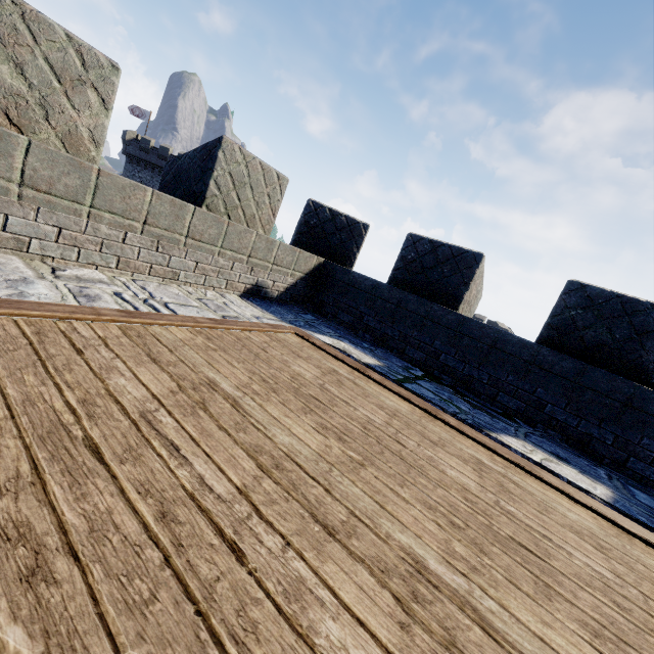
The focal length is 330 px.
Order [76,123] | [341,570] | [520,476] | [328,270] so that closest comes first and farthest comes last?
[341,570] → [520,476] → [76,123] → [328,270]

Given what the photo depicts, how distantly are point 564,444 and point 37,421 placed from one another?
16.8 ft

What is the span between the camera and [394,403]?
3135 mm

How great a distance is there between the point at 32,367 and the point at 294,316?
382cm

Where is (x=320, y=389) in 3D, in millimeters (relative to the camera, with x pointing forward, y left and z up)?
(2734, 56, -526)

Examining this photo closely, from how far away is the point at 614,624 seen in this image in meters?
1.44

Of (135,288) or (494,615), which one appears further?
(135,288)

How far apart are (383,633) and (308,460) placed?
80 cm

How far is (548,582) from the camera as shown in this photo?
1557 mm

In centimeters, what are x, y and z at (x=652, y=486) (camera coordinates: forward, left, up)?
(371, -369, -181)

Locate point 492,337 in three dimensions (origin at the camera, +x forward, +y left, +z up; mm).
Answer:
(4691, -2368, -154)

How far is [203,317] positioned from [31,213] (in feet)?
5.70

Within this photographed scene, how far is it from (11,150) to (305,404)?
318 centimetres

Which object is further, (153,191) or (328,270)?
(328,270)

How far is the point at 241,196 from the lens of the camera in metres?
4.79

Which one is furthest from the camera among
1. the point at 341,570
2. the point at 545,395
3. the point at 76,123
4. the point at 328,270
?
the point at 328,270

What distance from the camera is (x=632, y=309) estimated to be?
4.09 m

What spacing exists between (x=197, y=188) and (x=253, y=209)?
871mm

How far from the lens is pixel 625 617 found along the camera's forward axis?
4.97ft

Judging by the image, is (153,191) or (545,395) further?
(545,395)

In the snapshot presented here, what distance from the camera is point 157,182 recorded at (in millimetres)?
48156

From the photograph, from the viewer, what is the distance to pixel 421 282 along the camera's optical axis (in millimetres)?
5562

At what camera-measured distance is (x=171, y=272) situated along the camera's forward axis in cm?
416
